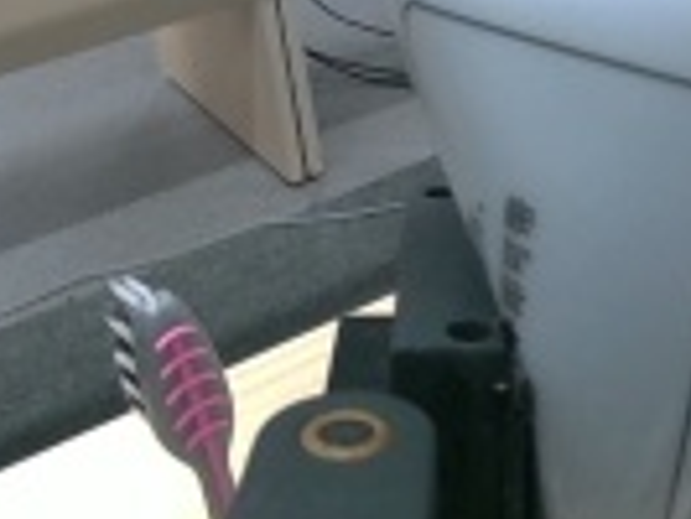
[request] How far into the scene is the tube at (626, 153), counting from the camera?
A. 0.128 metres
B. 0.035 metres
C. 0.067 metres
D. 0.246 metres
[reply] C
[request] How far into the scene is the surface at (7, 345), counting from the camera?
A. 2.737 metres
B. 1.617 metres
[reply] B
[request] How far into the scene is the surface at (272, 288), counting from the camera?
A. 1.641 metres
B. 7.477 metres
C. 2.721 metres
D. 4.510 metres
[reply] A
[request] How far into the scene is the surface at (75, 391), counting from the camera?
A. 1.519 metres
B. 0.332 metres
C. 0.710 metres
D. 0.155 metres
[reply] A
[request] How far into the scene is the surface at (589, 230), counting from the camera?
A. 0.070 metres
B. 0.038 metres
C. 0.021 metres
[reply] A
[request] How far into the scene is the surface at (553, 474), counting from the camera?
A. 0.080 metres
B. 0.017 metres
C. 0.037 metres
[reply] A
